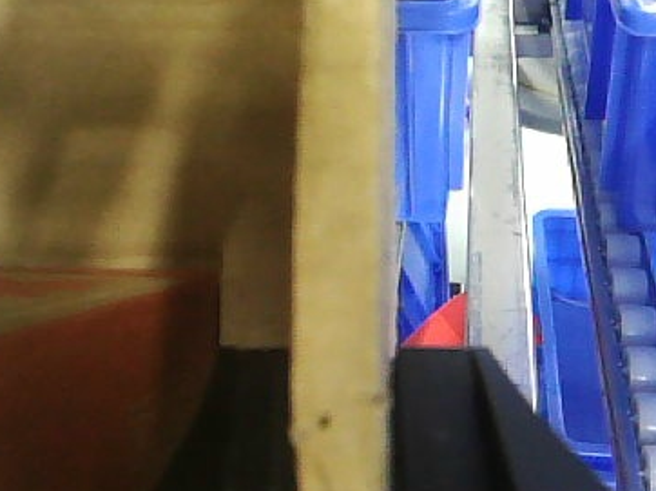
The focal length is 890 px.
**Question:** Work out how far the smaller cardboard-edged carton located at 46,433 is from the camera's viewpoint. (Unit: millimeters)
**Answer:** 135 mm

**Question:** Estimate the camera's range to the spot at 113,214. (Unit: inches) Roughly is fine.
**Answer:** 10 in

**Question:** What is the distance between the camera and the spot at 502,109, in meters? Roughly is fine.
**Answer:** 0.71 m

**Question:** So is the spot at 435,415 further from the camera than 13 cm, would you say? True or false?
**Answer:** false

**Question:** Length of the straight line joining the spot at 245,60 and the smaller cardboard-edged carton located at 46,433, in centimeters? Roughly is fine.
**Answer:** 15 cm

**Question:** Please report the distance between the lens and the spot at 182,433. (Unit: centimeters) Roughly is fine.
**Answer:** 22 cm

